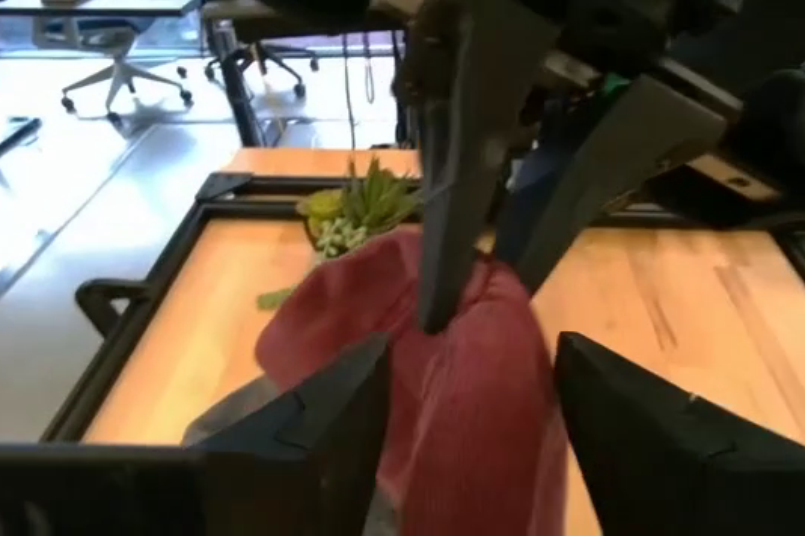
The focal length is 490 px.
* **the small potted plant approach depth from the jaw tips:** 39.6 centimetres
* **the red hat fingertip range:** 2.5 centimetres
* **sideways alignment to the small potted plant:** Left by 8.6 centimetres
